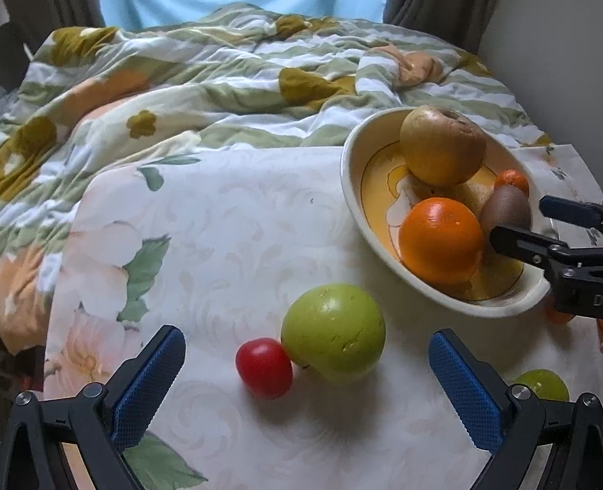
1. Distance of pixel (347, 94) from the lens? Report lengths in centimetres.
52.0
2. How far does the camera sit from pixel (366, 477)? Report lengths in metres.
0.130
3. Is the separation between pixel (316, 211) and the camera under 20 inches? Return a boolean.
true
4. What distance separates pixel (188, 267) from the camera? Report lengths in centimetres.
19.1
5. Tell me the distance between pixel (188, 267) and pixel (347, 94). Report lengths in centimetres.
48.5
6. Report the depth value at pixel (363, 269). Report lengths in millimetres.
196
